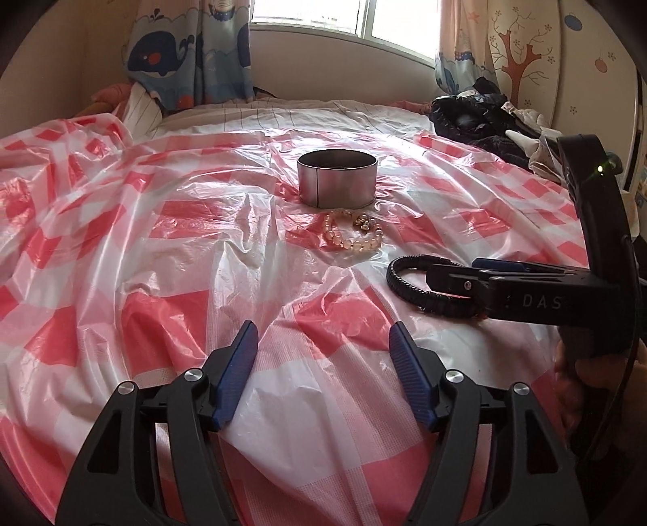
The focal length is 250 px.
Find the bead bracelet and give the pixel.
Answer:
(354, 239)

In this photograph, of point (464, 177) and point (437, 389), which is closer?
point (437, 389)

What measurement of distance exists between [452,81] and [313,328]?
148.6cm

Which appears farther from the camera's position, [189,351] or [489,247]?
[489,247]

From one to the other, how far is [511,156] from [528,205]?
1.246 feet

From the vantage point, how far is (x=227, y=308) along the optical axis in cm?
13.3

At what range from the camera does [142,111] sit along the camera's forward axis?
508 mm

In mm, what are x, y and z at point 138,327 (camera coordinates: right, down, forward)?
(-99, 35, 106)

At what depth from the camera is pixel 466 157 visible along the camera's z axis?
1.630ft

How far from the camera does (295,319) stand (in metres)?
0.14

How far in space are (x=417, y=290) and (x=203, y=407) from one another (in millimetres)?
138

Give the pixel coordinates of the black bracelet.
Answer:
[398, 283]

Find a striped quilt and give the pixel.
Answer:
(283,113)

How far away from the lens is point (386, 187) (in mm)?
313

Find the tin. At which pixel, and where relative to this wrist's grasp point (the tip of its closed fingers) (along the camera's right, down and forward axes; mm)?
(338,180), offset (18, -123, 125)

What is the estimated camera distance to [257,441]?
0.07 metres

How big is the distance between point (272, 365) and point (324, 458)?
49 millimetres

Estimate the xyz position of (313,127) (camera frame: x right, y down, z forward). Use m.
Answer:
(-0.024, -0.415, 0.685)

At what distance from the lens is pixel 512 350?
0.12 m

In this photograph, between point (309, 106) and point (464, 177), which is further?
point (309, 106)

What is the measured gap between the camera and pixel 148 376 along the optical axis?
90 mm
